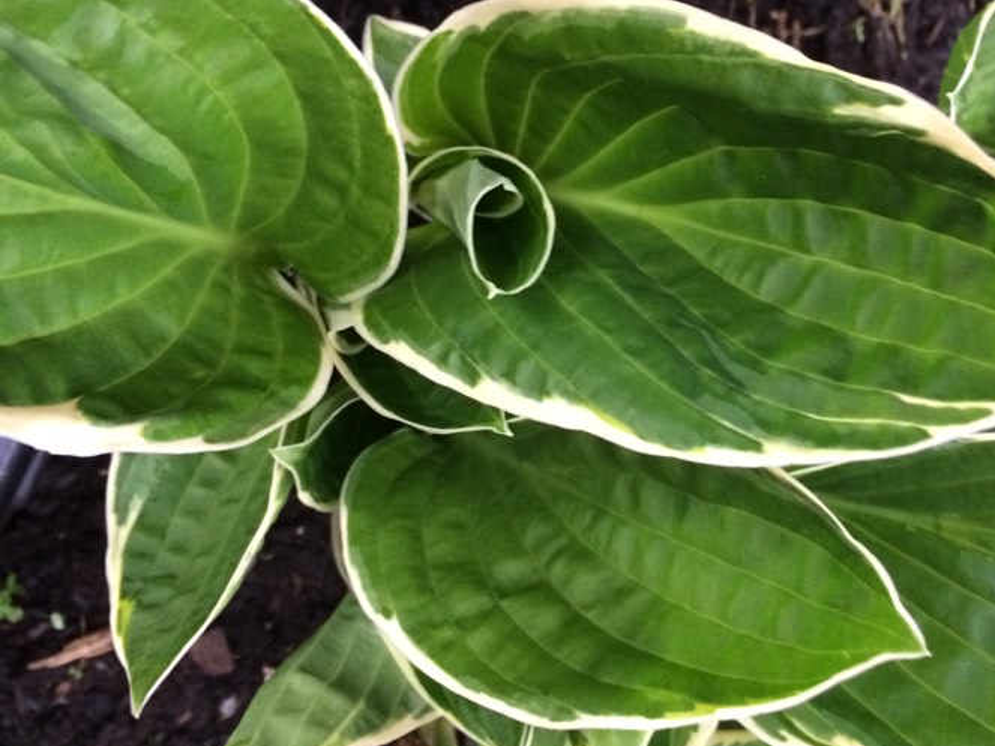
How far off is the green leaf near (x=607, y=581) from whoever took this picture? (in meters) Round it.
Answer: ~0.39 m.
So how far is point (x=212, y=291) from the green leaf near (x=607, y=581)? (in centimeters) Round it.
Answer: ~11 cm.
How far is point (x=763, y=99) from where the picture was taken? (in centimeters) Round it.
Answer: ~34 cm.
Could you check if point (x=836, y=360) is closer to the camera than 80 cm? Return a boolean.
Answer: True
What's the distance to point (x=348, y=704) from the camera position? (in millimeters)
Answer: ~449 mm.
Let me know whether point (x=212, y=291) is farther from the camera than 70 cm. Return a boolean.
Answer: False
